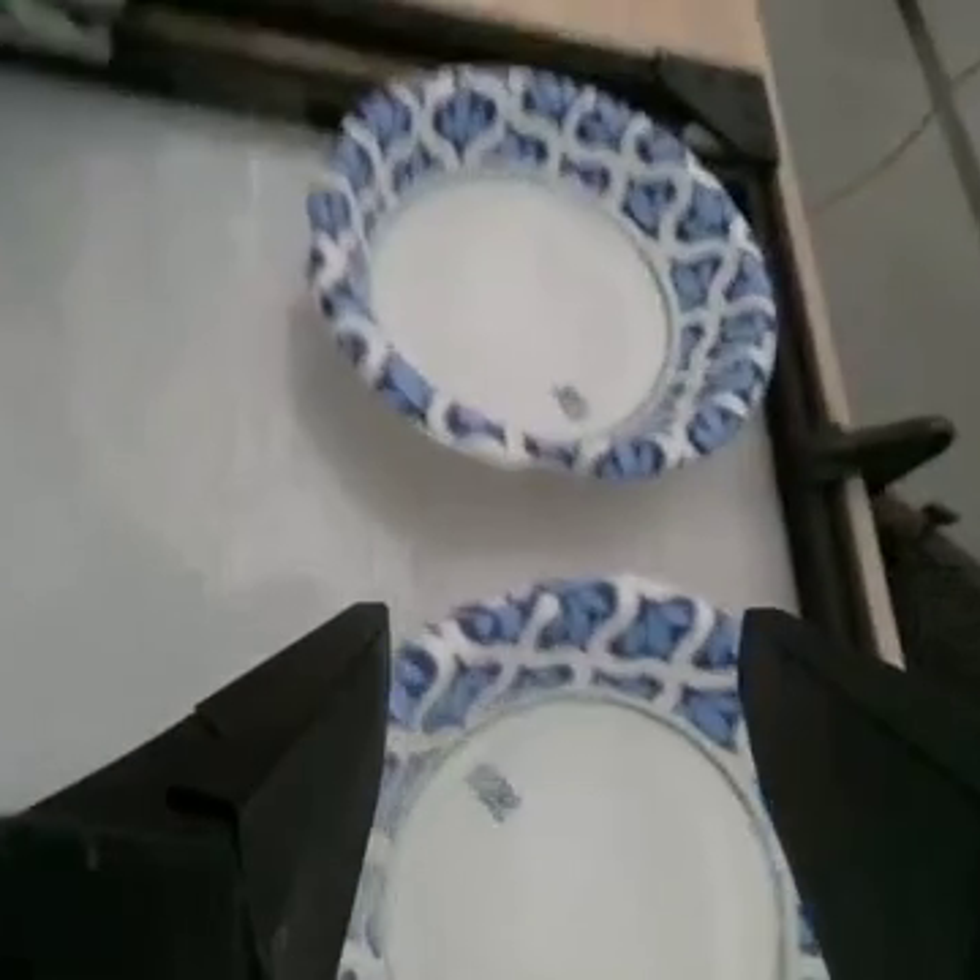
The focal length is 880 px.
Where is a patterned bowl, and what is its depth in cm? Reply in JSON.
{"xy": [540, 284], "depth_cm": 37.9}
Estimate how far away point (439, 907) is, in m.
0.255
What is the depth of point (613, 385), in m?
0.369
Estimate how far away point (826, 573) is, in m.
0.339
